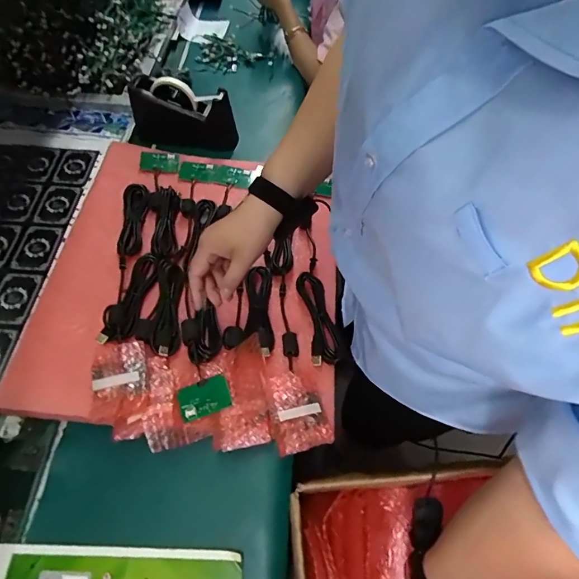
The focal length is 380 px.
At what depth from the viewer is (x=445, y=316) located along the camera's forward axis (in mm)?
227

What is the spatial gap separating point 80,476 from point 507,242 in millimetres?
542

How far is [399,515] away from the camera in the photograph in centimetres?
55.8

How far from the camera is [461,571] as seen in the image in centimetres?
35.8

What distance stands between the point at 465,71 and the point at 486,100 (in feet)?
0.068

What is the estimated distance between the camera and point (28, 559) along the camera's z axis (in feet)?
1.418

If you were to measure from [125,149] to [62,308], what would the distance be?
340mm

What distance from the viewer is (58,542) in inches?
17.41

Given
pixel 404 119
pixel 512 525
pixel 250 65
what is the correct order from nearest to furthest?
1. pixel 404 119
2. pixel 512 525
3. pixel 250 65

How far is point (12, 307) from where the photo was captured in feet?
1.836

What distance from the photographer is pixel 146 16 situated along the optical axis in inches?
37.87

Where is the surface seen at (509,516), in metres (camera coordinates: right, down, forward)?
(0.181, 0.186, 0.313)

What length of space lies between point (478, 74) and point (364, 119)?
73mm

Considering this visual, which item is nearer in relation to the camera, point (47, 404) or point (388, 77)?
point (388, 77)

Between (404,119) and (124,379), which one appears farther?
(124,379)

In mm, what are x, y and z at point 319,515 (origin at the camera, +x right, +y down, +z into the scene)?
(39, 296, 499)

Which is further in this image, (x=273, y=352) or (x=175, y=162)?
(x=175, y=162)

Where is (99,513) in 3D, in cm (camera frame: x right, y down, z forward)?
(-23.0, 27.2, 46.2)

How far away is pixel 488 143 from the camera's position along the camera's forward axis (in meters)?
0.180

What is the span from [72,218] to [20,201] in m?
0.111

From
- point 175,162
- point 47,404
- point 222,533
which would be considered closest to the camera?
point 222,533

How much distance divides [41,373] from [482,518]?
533mm

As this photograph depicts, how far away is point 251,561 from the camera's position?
0.438 meters
